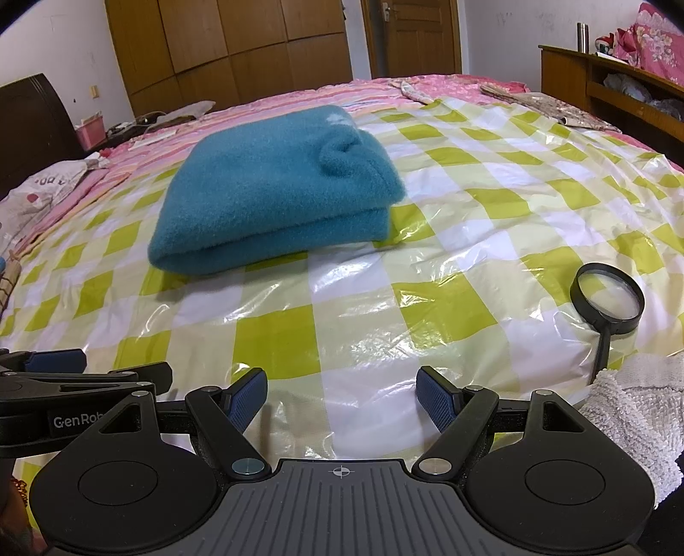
Out of the spot at (x=372, y=416) and the spot at (x=110, y=202), which one is the farther away? Tell me briefly. The spot at (x=110, y=202), I'd say.
How much distance separates the camera from the spot at (x=429, y=83)? Tell me briefly. Depth: 0.910 meters.
Is the spot at (x=223, y=72) farther from the camera than the spot at (x=291, y=146)? True or false? True
Estimate depth: the spot at (x=304, y=383). Tell me briefly. The camera is 0.174 meters from the spot at (x=304, y=383).
